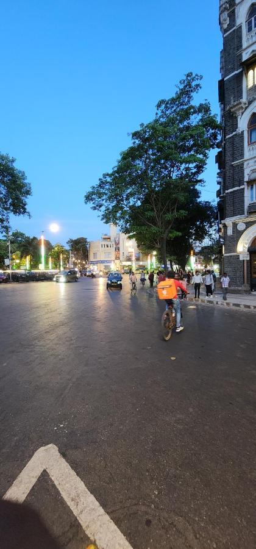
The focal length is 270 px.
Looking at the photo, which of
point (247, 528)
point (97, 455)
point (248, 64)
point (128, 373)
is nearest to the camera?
point (247, 528)

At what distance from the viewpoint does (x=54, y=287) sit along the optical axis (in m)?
28.8

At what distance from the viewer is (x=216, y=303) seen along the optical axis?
48.9 feet

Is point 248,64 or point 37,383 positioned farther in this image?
point 248,64

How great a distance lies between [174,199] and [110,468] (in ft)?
74.8

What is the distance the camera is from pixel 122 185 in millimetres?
22141

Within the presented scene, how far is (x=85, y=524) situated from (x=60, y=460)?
2.20ft

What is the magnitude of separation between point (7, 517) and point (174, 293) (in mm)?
5769

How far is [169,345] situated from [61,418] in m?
3.45

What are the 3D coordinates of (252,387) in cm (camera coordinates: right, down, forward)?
(179, 162, 391)

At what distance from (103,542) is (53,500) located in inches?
19.4

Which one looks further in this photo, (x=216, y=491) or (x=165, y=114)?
(x=165, y=114)

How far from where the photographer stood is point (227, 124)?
20953 millimetres

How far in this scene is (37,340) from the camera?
6.55 m

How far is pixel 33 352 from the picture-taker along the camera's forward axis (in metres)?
5.60

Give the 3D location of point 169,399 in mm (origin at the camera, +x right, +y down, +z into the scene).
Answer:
(531, 1618, 3500)

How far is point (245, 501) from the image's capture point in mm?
1961

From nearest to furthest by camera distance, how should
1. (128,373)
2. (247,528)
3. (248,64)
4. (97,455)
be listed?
(247,528)
(97,455)
(128,373)
(248,64)

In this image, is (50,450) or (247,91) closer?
(50,450)

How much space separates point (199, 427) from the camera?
290 cm

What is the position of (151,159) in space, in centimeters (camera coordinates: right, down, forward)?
(186, -912, 2152)

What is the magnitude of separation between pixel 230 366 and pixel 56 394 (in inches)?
116

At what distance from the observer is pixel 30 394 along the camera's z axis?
12.1 ft
